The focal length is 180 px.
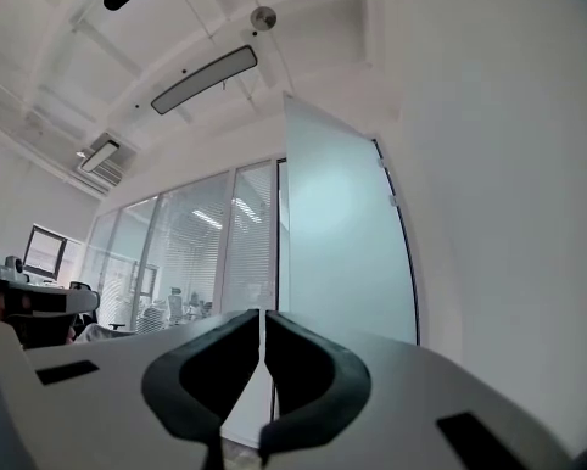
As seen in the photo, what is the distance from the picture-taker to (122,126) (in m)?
1.973

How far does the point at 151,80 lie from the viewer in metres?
1.397

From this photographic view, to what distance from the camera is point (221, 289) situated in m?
1.317

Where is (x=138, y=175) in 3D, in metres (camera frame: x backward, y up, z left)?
(-2.323, 0.963, 2.579)

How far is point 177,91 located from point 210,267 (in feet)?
5.227

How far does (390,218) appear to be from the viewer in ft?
3.665

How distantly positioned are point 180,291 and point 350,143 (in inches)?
70.32

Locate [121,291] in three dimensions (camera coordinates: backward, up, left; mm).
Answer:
(-1634, -753, 2056)

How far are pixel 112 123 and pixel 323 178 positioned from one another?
136.92 inches

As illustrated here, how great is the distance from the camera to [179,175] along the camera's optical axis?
191.3 centimetres

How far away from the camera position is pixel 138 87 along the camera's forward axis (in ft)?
4.615

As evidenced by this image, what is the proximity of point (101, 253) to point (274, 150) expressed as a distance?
3144mm

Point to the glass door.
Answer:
(346, 247)

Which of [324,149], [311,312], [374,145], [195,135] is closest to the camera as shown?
[311,312]

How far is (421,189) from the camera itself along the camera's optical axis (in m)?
1.137

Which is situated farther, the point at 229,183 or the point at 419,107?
the point at 229,183

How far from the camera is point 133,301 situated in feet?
5.033

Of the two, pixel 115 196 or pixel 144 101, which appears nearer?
pixel 144 101
